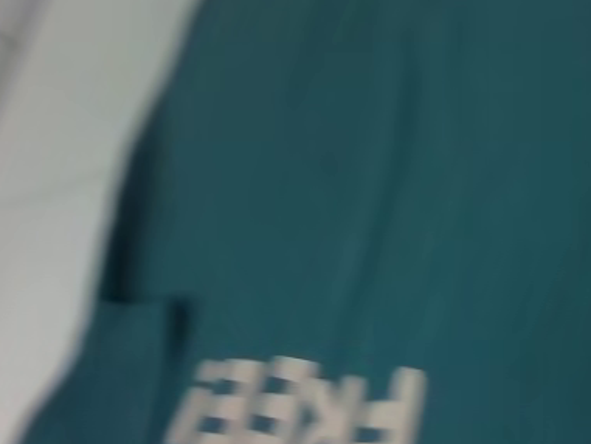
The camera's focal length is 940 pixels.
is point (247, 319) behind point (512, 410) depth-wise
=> Yep
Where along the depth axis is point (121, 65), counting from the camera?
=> 84.1 cm
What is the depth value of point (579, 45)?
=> 44.2 cm
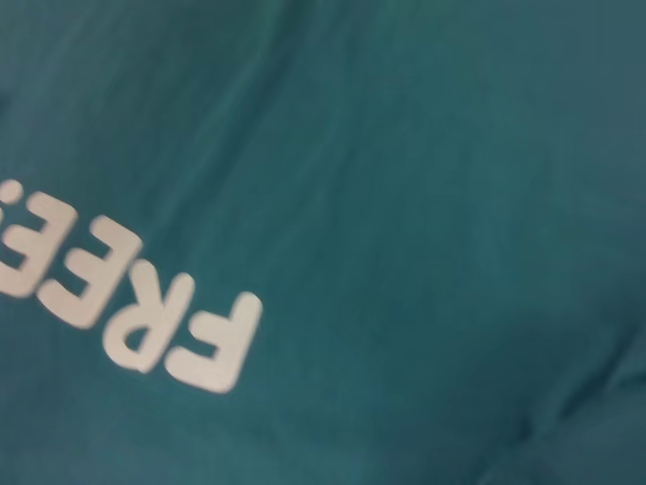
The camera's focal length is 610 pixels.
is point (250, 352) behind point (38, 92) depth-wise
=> Nope
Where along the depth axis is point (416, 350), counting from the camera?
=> 26.8 cm
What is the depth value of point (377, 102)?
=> 31.9 cm
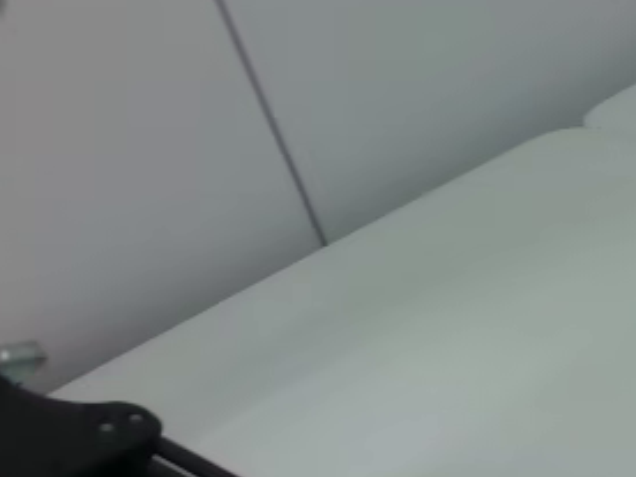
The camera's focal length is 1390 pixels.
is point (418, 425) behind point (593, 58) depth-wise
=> Nope
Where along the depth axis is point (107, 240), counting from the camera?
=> 86.6 cm
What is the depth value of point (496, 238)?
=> 74.9 cm
